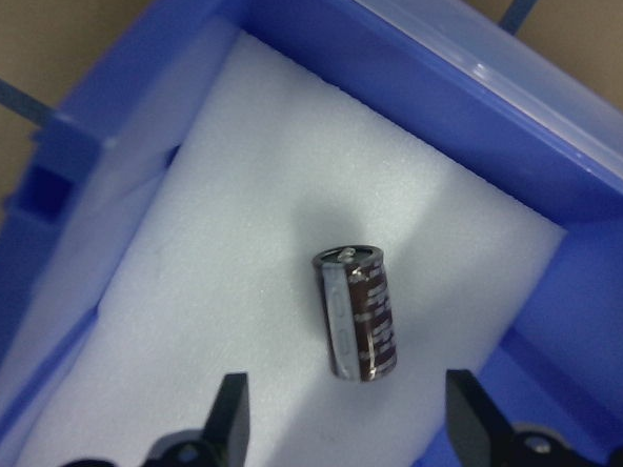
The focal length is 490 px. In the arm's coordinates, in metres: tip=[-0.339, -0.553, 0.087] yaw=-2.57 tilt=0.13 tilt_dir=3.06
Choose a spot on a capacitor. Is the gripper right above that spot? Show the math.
Capacitor: at (350, 271)
Spot straight below the gripper: (322, 319)
Gap right in the picture ≈ 0.011 m
Gap up in the picture ≈ 0.025 m
Picture right, in the arm's axes = (cos(yaw), sin(yaw)) = (cos(-2.57), sin(-2.57)) = (-0.841, -0.541)
Picture up, in the arm's axes = (-sin(yaw), cos(yaw)) = (0.541, -0.841)
Move = gap right · picture right + gap up · picture up = 0.011 · (-0.841, -0.541) + 0.025 · (0.541, -0.841) = (0.004, -0.027) m
New position = tip + move = (-0.339, -0.553) + (0.004, -0.027) = (-0.335, -0.580) m
Distance to move = √(0.004² + (-0.027)²) = 0.027 m
Lined up (within 0.02 m)? 0.027 ≥ 0.02, so no
